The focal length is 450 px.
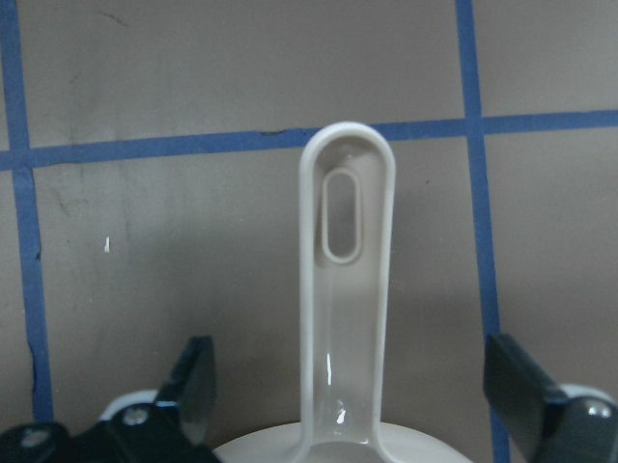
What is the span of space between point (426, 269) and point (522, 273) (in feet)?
0.179

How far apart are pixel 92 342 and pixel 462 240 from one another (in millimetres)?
201

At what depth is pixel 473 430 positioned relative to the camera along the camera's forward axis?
0.245 metres

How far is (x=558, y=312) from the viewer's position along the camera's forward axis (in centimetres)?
25.0

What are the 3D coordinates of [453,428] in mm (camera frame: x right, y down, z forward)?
(74, 108, 244)

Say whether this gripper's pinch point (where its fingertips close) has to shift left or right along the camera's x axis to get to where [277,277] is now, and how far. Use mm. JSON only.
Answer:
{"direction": "left", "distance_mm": 32}

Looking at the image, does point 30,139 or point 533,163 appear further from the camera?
point 533,163

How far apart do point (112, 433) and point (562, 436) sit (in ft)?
0.286

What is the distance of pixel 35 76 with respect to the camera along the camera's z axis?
0.755ft

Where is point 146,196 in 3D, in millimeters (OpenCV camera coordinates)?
(-88, -18, 234)

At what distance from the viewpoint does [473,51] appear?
0.817ft

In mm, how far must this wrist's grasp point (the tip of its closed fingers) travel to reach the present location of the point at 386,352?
91

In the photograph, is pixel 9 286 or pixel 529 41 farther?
pixel 529 41

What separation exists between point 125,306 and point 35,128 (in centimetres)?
10.2

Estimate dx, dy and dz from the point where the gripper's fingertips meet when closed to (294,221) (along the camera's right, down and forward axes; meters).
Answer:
(-0.023, -0.043, 0.080)

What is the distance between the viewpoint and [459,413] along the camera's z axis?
24.5cm

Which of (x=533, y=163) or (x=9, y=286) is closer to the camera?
(x=9, y=286)

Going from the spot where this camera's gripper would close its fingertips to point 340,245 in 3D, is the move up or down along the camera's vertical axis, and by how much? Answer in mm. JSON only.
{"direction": "up", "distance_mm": 31}

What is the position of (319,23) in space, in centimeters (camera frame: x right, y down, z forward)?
(0.1, -11.1, 24.3)

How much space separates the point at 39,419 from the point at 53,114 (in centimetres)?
15.6

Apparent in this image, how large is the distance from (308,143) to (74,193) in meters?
0.123

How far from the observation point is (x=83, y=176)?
0.231 meters

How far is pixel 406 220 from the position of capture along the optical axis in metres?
0.244

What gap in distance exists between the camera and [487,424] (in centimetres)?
24.6

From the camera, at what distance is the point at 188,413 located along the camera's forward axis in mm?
114
